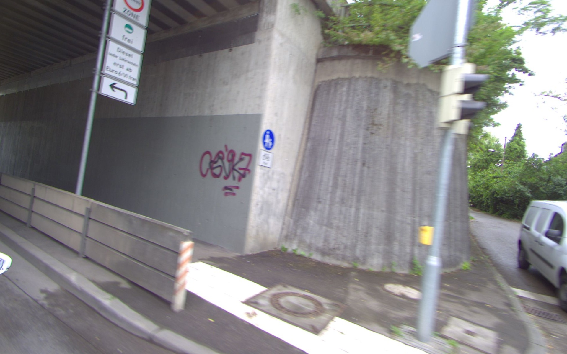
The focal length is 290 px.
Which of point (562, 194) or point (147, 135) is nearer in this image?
point (147, 135)

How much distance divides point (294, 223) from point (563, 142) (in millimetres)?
35317

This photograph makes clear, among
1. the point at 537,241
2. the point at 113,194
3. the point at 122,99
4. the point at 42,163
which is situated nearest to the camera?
the point at 122,99

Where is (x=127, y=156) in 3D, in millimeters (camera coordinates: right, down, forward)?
(-4352, -751, 8055)

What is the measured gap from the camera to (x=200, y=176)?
6324 mm

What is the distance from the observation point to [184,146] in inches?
265

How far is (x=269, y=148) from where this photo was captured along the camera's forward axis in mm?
5730

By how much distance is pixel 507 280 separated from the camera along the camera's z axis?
641cm

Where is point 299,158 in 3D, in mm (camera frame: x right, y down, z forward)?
(332, -581, 6621)

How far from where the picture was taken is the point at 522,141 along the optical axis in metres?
36.8

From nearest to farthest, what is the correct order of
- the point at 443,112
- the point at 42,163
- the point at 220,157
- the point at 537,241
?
1. the point at 443,112
2. the point at 220,157
3. the point at 537,241
4. the point at 42,163

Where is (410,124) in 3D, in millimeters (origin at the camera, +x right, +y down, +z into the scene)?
(2669, -1233, 6180)

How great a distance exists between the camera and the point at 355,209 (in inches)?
232

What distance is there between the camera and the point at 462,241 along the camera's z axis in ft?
21.2

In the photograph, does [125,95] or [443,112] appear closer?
[443,112]

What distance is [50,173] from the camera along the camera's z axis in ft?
35.8

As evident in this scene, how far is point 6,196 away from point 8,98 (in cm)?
1261

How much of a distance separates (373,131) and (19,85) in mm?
16841

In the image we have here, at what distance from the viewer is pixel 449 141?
3174mm

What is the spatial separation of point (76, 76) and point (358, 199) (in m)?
10.8

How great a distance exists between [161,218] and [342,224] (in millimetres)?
4254

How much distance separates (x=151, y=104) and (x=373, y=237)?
6309 millimetres

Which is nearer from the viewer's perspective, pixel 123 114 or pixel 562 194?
pixel 123 114
